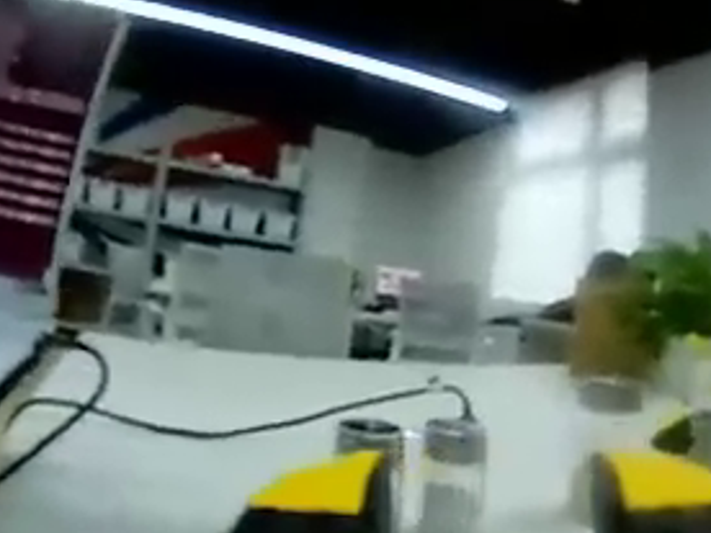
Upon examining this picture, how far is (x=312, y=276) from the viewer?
5.767 feet

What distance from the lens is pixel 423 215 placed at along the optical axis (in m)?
5.812

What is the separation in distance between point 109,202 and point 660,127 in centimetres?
480.7

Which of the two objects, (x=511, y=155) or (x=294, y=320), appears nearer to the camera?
(x=294, y=320)

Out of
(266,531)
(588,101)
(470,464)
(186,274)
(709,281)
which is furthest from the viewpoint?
(588,101)

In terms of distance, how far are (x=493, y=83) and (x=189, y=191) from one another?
10.113 ft

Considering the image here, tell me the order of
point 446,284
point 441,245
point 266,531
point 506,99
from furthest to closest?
point 441,245
point 506,99
point 446,284
point 266,531

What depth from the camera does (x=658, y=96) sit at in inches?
119.01

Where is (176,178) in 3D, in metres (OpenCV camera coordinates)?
(-1.819, -0.817, 5.114)

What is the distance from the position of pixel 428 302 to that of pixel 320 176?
113.05 inches

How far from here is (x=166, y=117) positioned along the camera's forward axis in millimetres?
5217

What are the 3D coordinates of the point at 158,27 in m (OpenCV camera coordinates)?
(-1.924, -2.081, 4.355)

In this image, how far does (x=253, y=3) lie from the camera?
3.660 m

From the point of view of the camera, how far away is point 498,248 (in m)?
4.655

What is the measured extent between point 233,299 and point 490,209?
11.800 ft

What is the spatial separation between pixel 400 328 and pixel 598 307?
1.871 m

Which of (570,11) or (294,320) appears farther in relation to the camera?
(570,11)

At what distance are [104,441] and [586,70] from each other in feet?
13.868

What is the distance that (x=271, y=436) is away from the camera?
0.584m

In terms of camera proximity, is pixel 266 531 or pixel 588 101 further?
pixel 588 101

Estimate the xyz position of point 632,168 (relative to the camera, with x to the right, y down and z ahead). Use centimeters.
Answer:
(185.5, -65.7, 323.3)

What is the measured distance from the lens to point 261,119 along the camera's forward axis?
17.927ft

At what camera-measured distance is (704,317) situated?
0.964m
